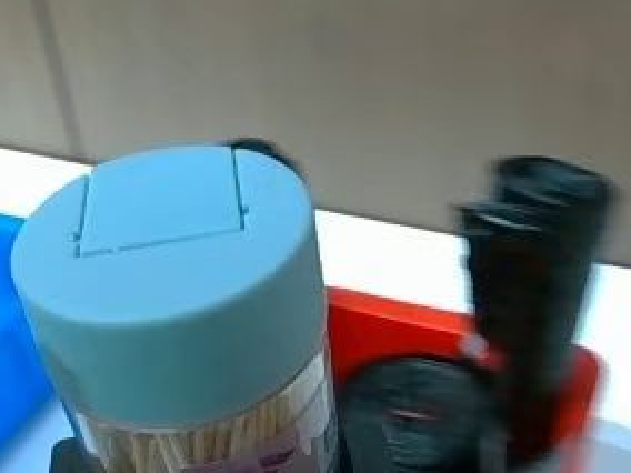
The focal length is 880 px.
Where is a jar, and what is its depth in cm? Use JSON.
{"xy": [185, 391], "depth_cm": 11.6}
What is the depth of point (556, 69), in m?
0.49
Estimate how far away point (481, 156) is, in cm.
54.3
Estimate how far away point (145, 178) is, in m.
0.14
